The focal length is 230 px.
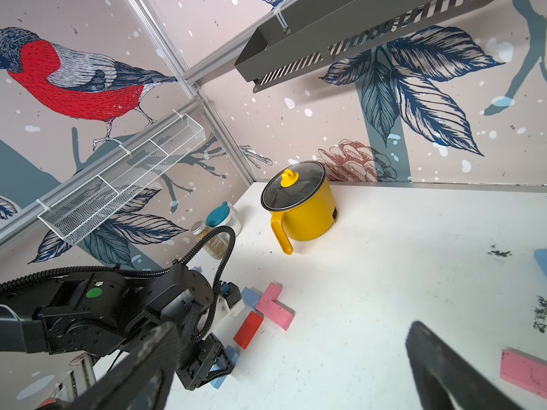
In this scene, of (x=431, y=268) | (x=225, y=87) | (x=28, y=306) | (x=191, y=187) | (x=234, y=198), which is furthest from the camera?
(x=234, y=198)

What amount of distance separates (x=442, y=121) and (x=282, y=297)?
1.563 feet

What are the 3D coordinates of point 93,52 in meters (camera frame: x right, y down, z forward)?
(-0.479, -0.382, 0.655)

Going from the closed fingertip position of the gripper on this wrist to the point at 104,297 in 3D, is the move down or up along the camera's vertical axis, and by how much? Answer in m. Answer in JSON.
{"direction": "down", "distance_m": 0.056}

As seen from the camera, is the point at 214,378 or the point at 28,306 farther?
the point at 214,378

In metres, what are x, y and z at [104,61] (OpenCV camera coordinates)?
(-0.462, -0.371, 0.673)

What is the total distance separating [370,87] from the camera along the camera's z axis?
48.7cm

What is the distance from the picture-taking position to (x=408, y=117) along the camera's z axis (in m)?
0.477

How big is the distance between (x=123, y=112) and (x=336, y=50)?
65.4 cm

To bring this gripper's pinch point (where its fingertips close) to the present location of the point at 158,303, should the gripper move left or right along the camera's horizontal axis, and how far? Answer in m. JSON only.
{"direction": "left", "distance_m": 0.159}

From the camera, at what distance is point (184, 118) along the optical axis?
2.523 feet

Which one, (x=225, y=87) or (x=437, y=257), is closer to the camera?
(x=437, y=257)

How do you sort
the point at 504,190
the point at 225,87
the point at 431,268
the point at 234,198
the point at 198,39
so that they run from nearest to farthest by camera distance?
the point at 431,268 → the point at 504,190 → the point at 198,39 → the point at 225,87 → the point at 234,198

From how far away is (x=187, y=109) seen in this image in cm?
78.2

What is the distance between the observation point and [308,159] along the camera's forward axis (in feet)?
2.442

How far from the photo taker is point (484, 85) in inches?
14.41

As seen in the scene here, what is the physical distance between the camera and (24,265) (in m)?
0.608

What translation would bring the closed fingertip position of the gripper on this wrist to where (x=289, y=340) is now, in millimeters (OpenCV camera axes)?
(22, 183, 330)

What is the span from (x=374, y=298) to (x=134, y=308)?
374 mm

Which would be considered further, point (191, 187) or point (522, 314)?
point (191, 187)

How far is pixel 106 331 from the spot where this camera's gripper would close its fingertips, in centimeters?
29.1

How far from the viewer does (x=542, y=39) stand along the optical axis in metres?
0.296

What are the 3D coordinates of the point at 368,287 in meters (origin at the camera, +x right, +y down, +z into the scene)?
(0.178, 0.143, 0.417)

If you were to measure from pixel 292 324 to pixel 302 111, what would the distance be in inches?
19.75

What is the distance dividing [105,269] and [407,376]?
0.441 meters

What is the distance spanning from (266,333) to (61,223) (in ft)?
1.815

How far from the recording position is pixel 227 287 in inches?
17.37
